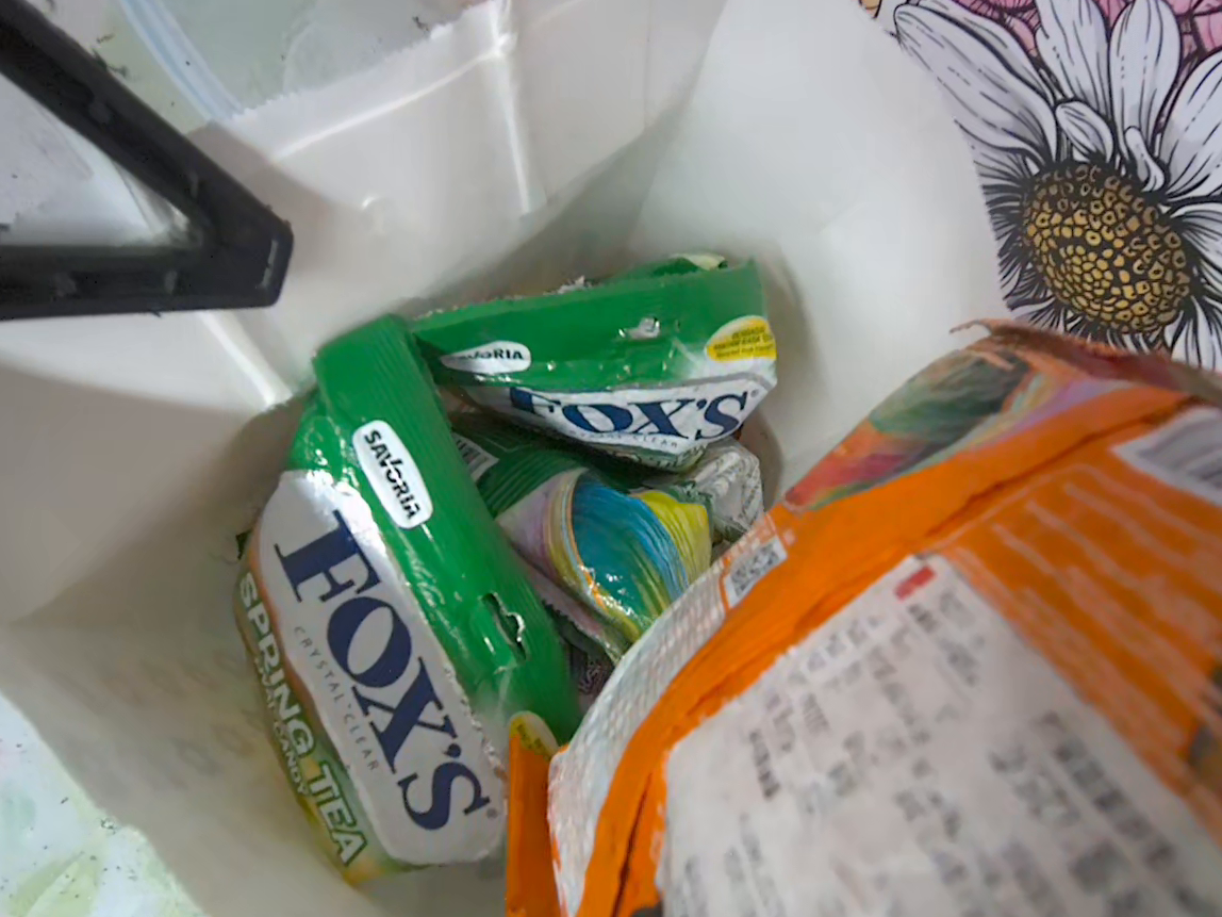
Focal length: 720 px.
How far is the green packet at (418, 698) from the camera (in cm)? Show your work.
True span ≈ 10.7 cm
Edges: (293, 443), (494, 852)
Span in pixels = √((494 − 293)² + (852 − 443)²) = 456 px
Distance from the camera = focal length × true span / span in pixels = 720 × 10.7 / 456 = 16.9 cm
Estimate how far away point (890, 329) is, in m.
0.204
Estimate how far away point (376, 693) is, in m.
0.178
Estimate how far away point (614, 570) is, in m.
0.203
